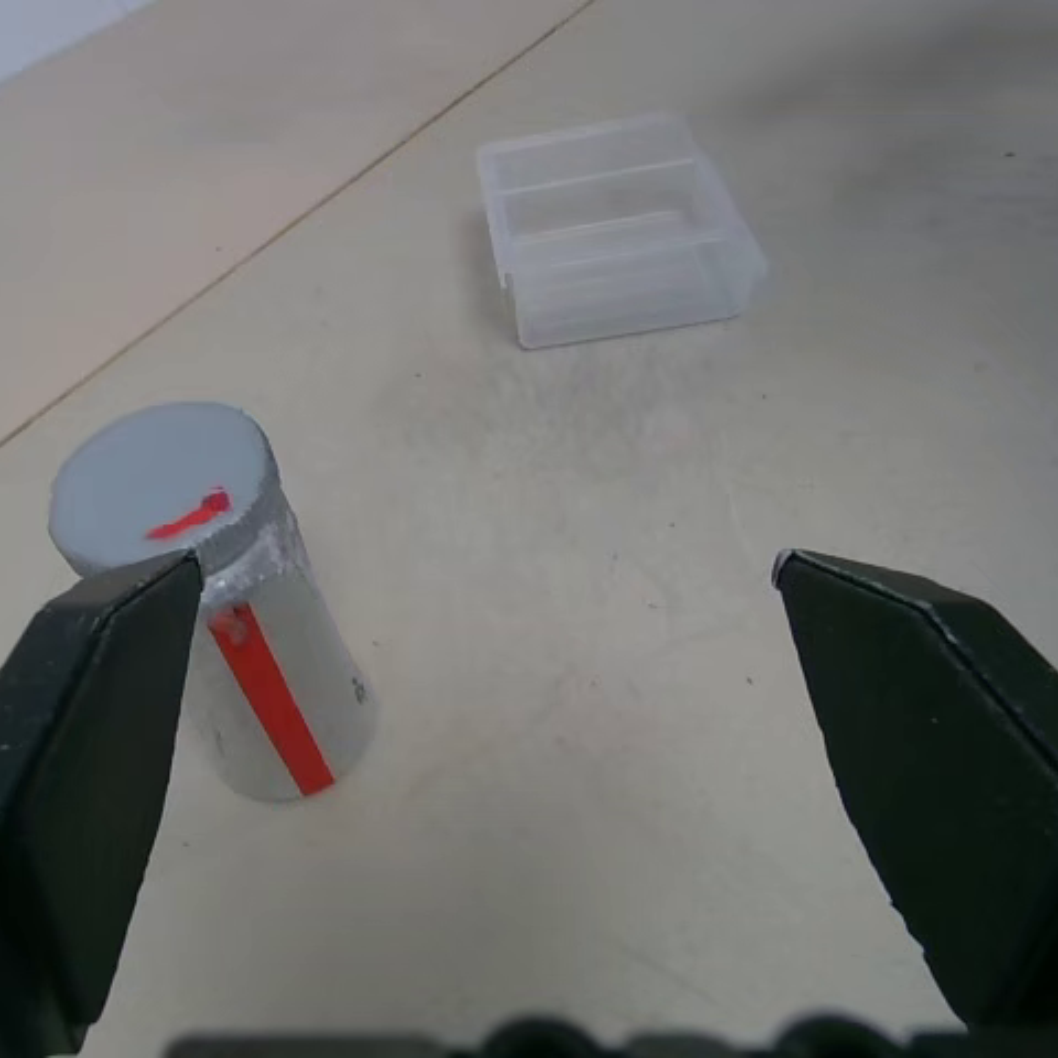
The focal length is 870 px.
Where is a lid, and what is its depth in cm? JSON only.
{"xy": [177, 474], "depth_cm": 17.1}
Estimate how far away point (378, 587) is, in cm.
27.8
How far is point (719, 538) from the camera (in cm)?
26.9
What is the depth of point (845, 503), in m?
0.269
